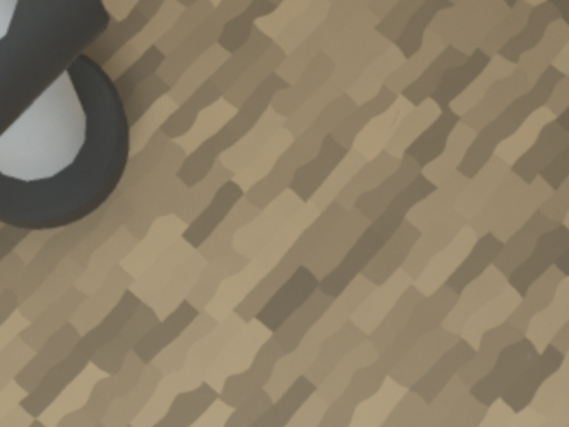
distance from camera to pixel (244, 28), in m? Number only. 0.632
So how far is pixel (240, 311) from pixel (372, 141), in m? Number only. 0.122
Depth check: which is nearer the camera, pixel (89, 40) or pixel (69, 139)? pixel (89, 40)
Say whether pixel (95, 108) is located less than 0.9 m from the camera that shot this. yes
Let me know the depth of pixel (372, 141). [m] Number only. 0.623
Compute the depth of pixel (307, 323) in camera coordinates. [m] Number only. 0.601
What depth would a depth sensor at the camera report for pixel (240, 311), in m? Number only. 0.600
